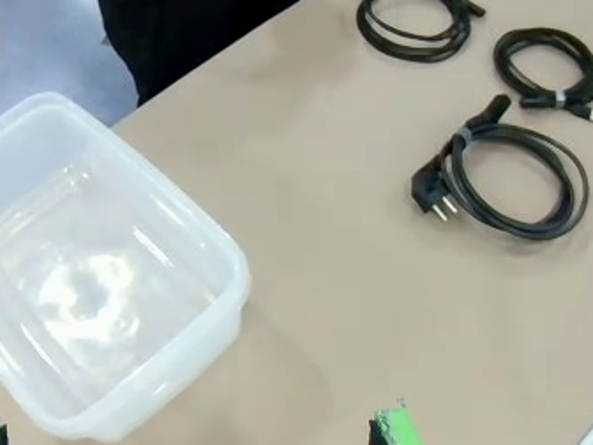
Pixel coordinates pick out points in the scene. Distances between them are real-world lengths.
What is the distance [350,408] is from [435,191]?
0.747 feet

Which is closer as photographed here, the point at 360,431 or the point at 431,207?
the point at 360,431

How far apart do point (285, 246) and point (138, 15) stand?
53.0 centimetres

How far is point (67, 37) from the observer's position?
2.274 metres

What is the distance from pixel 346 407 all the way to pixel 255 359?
9.4cm

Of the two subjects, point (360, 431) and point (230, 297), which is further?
point (360, 431)

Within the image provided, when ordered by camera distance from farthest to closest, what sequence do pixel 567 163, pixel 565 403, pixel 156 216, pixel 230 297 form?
pixel 567 163
pixel 156 216
pixel 565 403
pixel 230 297

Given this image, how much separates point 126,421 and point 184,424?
0.204 ft

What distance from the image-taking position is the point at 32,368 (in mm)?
544

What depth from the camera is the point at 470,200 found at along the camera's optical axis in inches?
24.24

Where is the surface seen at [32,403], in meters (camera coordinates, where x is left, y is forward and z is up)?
(0.193, 0.431, -0.134)

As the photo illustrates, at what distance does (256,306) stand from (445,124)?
0.980 feet

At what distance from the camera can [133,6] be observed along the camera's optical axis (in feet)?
3.079

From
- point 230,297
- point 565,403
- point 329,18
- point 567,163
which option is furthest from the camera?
point 329,18

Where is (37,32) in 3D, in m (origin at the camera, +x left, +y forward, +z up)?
(1.001, 2.325, 0.772)

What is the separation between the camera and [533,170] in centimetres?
66.3

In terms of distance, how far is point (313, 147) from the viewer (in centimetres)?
69.9

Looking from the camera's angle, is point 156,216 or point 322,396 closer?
point 322,396

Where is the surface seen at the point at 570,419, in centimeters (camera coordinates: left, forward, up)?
(-24.9, 51.7, -16.7)

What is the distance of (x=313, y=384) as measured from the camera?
55.3 cm

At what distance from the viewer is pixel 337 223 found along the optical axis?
2.107 feet

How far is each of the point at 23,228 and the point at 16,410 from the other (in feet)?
0.676

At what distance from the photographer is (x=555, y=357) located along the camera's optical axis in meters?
0.549
